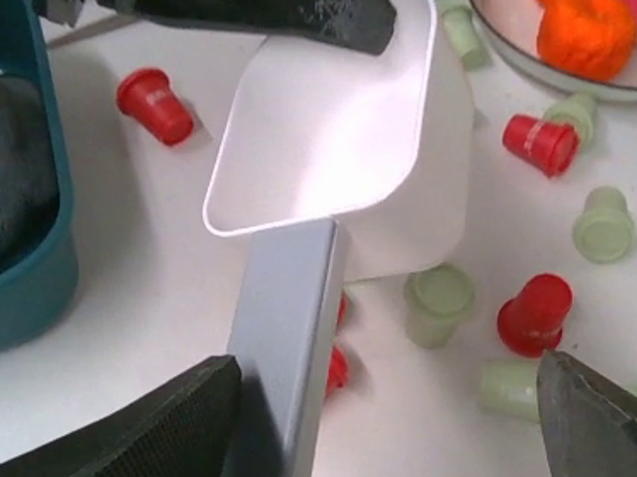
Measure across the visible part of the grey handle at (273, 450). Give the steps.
Physical span ≈ 1.8 cm
Endpoints: (232, 444), (312, 457)
Apparent span = sqrt((312 - 232)^2 + (457 - 444)^2) = 81 px
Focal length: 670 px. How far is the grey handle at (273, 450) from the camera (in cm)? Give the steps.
Distance = focal length * physical span / apparent span = 670 * 1.8 / 81 = 14.9 cm
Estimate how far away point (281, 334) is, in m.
0.152
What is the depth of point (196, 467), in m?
0.120
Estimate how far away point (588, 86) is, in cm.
46.6
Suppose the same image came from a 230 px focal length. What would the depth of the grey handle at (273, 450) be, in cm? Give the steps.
Distance = focal length * physical span / apparent span = 230 * 1.8 / 81 = 5.1 cm
